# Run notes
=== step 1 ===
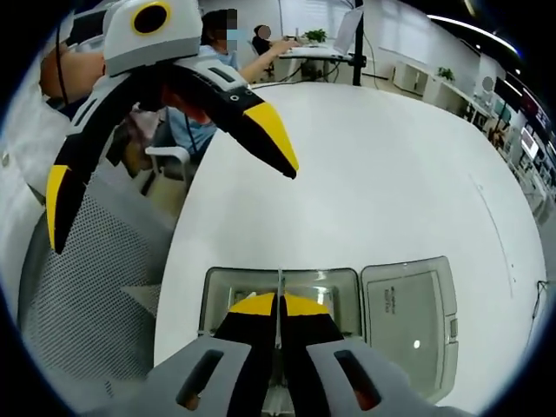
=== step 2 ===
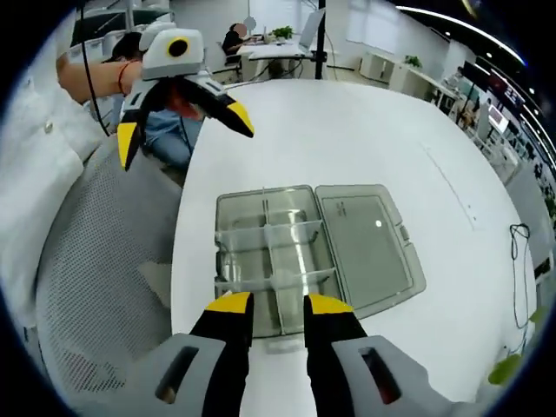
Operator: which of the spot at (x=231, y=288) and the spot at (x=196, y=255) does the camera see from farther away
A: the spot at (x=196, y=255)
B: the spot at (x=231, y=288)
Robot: A
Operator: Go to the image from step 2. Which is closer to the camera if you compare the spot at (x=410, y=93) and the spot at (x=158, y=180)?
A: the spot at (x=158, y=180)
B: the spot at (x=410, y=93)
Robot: A
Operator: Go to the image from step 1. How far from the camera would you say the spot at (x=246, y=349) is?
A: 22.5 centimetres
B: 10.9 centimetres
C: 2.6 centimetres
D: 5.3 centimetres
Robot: D
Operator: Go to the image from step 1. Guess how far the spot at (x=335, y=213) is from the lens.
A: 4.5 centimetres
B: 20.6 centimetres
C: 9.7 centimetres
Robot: B
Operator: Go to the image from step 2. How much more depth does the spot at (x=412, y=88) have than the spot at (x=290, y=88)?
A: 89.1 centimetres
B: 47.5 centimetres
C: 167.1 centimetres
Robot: C
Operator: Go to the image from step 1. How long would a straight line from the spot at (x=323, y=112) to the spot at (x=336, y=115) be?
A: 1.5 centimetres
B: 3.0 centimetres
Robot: B
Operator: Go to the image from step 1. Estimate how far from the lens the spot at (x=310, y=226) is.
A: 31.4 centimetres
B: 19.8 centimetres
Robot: B
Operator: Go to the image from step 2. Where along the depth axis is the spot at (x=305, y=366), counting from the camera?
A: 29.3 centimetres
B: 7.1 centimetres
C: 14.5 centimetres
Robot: C
